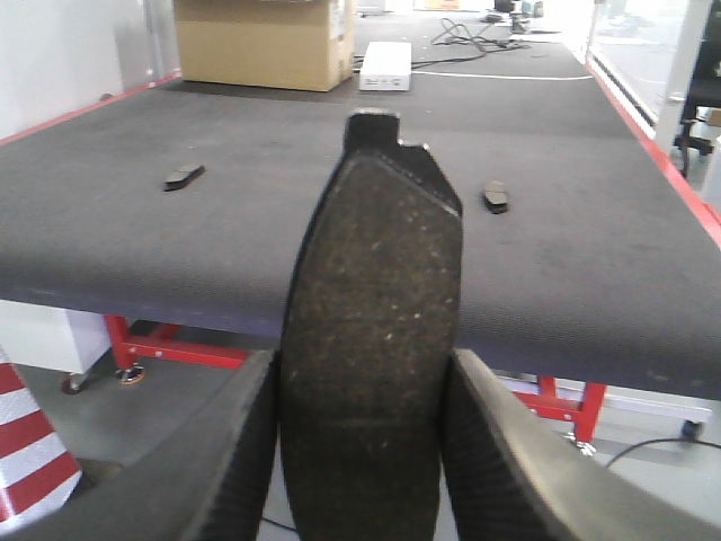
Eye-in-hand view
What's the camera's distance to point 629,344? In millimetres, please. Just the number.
601
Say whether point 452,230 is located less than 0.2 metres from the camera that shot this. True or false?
true
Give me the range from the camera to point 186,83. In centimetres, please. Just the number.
163.3
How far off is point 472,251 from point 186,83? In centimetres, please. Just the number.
121.7
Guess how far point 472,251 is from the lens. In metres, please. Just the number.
0.732
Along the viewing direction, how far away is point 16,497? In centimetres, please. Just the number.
109.7
